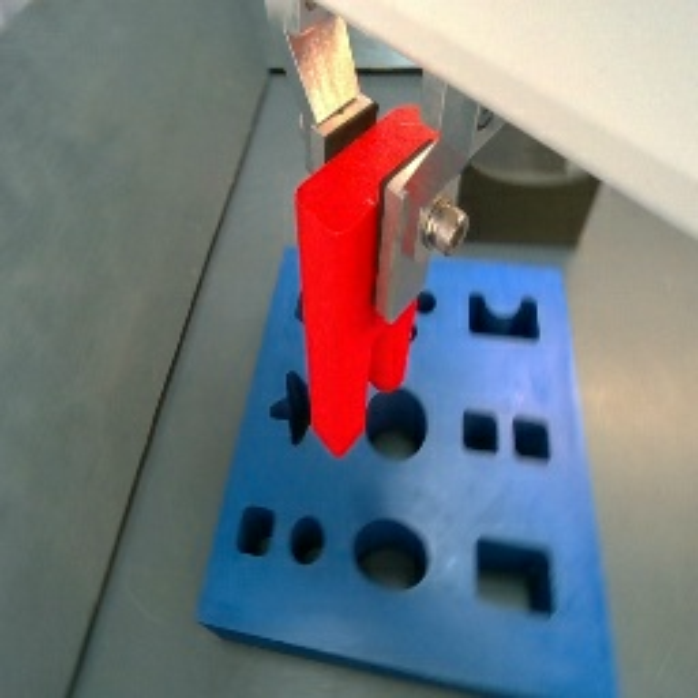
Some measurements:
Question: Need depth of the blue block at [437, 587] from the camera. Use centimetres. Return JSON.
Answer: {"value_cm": 24.4}

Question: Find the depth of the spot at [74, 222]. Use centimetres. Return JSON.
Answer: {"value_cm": 34.2}

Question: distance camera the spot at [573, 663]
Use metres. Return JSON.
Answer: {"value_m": 0.222}

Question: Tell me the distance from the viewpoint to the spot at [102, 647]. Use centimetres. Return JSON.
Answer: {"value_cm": 29.1}

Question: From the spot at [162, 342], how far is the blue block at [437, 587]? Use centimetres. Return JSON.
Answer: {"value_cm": 27.5}

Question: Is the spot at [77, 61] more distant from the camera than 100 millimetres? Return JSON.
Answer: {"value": true}

